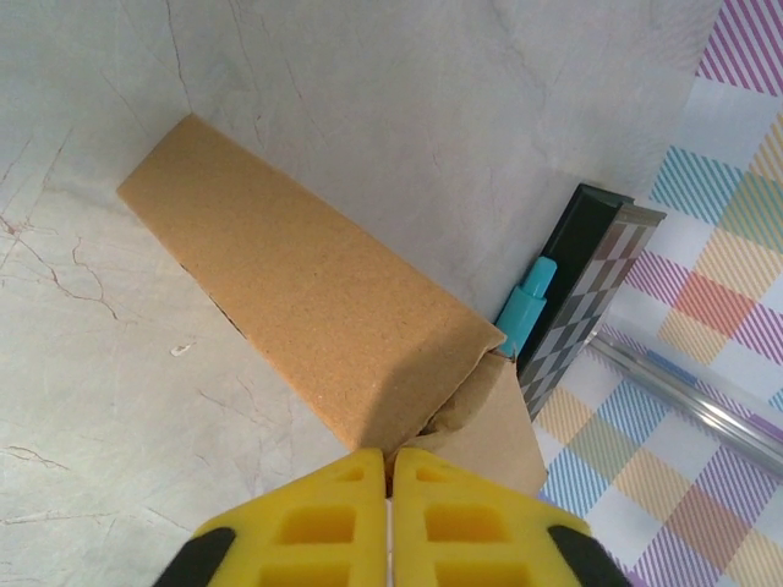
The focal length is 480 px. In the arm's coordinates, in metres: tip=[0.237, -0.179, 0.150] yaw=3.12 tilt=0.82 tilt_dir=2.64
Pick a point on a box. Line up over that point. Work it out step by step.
Box: pixel (389, 360)
Going straight down, the gripper lands at: (117, 199)
Offset right in the picture ≈ 0.014 m
Offset up in the picture ≈ 0.011 m, ignoring height (the point only appears below the landing spot because of the viewpoint)
Picture right, in the arm's axes = (cos(yaw), sin(yaw)) = (cos(3.12), sin(3.12)) = (-1.000, 0.022)
Picture up, in the arm's axes = (-sin(yaw), cos(yaw)) = (-0.022, -1.000)
Move = offset right × picture right + offset up × picture up = 0.014 × (-1.000, 0.022) + 0.011 × (-0.022, -1.000) = (-0.014, -0.011) m
Target = tip + move = (0.237, -0.179) + (-0.014, -0.011) = (0.223, -0.190) m
Length of the move = √((-0.014)² + (-0.011)²) = 0.018 m
Already lined up (within 0.02 m)? 0.018 < 0.02, so yes
